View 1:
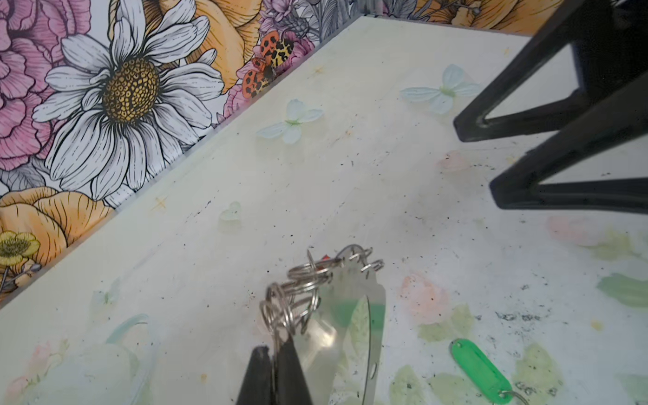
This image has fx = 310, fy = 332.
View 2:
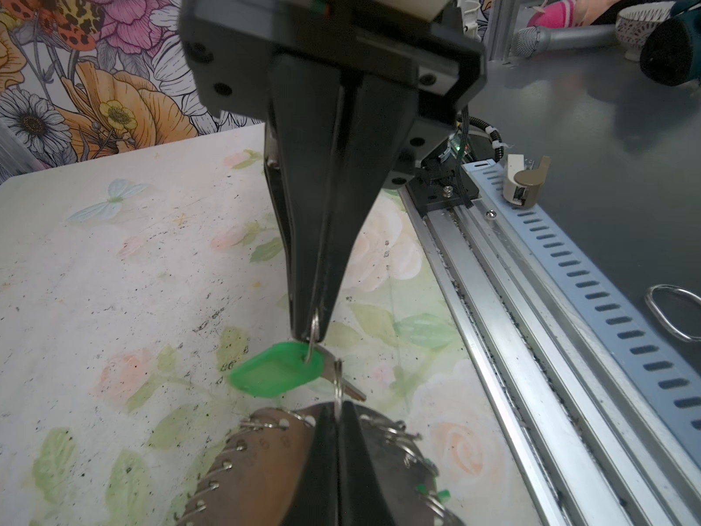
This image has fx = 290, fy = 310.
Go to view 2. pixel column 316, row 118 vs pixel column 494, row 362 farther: pixel column 494, row 362
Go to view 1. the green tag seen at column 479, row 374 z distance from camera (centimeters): 28.6
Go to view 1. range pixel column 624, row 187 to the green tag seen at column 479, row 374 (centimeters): 20.0
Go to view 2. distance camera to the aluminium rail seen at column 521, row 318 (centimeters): 24.3
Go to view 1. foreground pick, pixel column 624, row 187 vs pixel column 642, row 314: pixel column 624, row 187
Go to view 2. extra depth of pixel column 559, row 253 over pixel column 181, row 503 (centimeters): 9.1
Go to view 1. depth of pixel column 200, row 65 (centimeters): 51.9
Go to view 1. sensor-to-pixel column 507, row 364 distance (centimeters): 28.9
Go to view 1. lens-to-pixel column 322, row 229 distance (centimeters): 39.5
